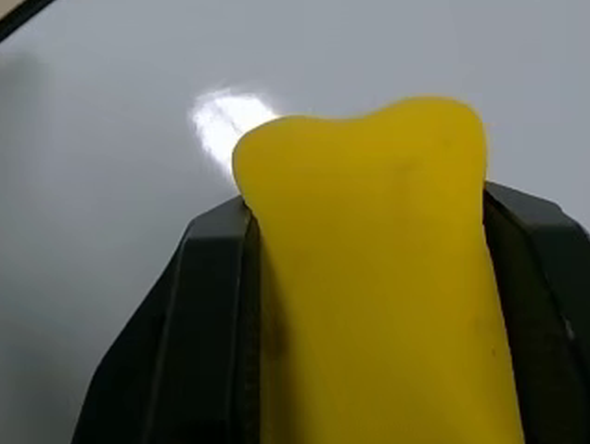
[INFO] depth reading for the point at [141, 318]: 7.6 centimetres
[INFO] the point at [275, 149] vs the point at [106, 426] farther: the point at [275, 149]
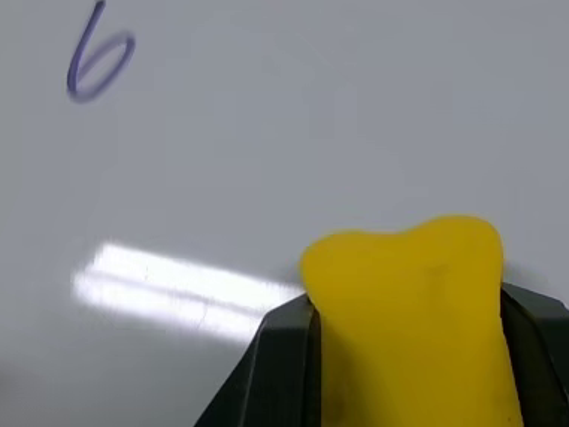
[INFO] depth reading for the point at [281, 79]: 13.9 centimetres
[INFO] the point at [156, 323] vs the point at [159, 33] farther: the point at [159, 33]
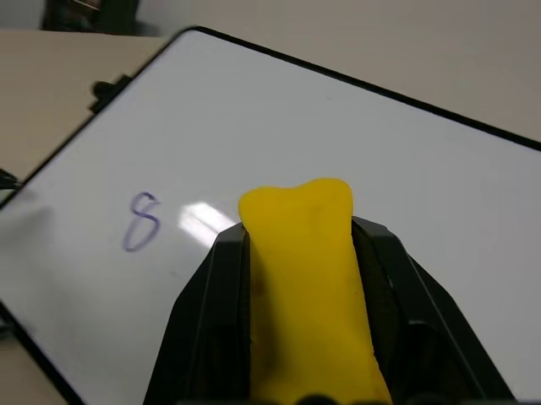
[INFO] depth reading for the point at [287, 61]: 20.1 centimetres
